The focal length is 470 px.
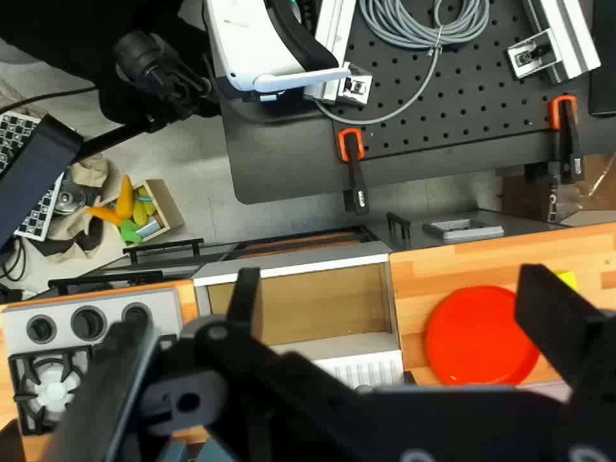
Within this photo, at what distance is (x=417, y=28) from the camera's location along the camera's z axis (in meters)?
0.57

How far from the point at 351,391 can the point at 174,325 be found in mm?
739

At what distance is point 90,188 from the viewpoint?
128.6 centimetres

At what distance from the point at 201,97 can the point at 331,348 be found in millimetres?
479

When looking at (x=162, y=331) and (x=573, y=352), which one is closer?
(x=573, y=352)

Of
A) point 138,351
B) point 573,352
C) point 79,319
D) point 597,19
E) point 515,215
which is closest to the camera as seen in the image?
point 138,351

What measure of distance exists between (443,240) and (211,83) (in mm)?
501

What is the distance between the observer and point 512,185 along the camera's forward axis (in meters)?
1.31

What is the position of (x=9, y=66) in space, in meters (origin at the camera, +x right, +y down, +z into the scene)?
(-0.822, -0.454, 1.307)

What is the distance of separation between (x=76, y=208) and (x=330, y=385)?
4.425 ft

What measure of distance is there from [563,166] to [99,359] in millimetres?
635

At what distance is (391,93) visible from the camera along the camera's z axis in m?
0.60

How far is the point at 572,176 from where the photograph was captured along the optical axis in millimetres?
594

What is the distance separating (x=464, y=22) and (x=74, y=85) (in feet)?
3.67

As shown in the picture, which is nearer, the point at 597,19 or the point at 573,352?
the point at 573,352

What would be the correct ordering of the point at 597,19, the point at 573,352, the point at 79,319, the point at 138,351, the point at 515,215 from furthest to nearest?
the point at 515,215, the point at 79,319, the point at 597,19, the point at 573,352, the point at 138,351

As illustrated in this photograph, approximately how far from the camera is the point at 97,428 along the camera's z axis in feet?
0.27

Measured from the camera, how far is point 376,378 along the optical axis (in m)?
0.78

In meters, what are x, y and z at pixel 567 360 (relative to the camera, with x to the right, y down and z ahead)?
(0.072, 0.036, 0.131)

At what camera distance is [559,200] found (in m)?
1.47

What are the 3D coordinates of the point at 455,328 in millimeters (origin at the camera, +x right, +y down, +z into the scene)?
(242, 160, 767)

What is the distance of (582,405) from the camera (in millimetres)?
80

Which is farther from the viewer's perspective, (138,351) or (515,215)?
(515,215)
